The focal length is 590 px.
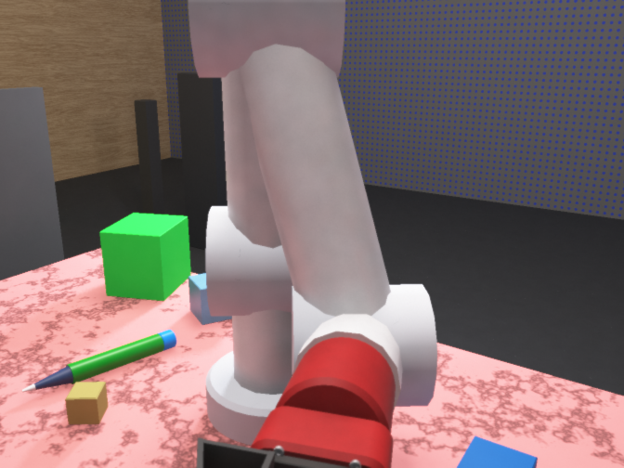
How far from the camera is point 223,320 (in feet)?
2.201

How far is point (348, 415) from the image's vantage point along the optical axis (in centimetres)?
29.4

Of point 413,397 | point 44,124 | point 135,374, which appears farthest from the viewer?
point 44,124

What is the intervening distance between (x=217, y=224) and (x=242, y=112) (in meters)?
0.088

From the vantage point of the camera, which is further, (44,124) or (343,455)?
(44,124)

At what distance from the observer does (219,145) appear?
8.322 feet

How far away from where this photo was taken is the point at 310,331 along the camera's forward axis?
39.0 cm

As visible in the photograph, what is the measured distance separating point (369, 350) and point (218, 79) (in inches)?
89.48

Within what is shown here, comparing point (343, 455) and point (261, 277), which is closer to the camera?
point (343, 455)

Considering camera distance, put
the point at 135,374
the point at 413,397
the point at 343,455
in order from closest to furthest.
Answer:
the point at 343,455
the point at 413,397
the point at 135,374

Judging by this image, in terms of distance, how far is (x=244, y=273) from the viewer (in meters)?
0.426

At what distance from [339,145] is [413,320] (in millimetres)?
126

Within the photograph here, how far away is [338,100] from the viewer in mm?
391

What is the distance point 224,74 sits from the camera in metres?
0.393

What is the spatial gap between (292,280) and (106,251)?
38.2 centimetres

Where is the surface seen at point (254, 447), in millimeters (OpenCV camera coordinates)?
(-26, 96, 265)

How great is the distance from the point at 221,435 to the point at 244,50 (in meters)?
0.297

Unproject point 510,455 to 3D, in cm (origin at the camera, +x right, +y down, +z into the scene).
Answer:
(13.0, 14.6, 39.3)

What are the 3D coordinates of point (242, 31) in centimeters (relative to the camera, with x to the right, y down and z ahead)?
(-4.2, -12.4, 36.0)

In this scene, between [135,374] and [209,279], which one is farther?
[135,374]

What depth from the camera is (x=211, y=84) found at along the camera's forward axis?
2442mm

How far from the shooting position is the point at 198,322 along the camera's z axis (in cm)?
66.6

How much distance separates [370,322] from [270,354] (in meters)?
0.107
